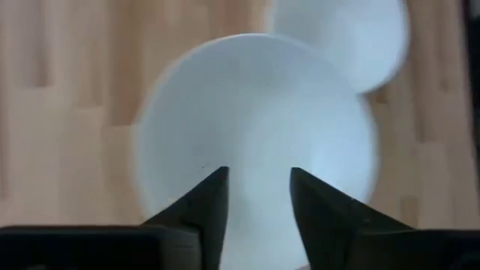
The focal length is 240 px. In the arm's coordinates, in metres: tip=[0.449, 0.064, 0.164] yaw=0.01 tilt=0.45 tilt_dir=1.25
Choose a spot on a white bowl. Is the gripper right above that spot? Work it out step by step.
White bowl: at (354, 29)
Spot straight below the gripper: (227, 164)
Offset right in the image ≈ 0.153 m
Offset up in the image ≈ 0.163 m
Image right, in the arm's axes = (cos(yaw), sin(yaw)) = (cos(0.01), sin(0.01)) = (1.000, 0.010)
Image up, in the arm's axes = (-sin(yaw), cos(yaw)) = (-0.010, 1.000)
Move = offset right × image right + offset up × image up = 0.153 × (1.000, 0.010) + 0.163 × (-0.010, 1.000) = (0.151, 0.165) m
New position = tip + move = (0.449, 0.064) + (0.151, 0.165) = (0.600, 0.229) m
Distance to move = √(0.151² + 0.165²) = 0.224 m
Lined up (within 0.02 m)? 0.224 ≥ 0.02, so no
